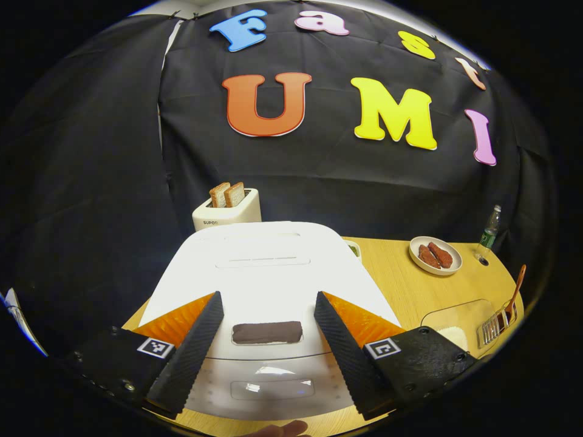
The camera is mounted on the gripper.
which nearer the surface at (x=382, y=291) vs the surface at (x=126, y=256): The surface at (x=382, y=291)
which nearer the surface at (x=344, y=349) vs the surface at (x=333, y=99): The surface at (x=344, y=349)
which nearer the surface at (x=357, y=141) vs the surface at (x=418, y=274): The surface at (x=418, y=274)
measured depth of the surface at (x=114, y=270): 44.8 cm
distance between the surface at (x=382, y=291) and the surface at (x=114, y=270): 83.9 cm
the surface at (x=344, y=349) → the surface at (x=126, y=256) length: 75.0 cm
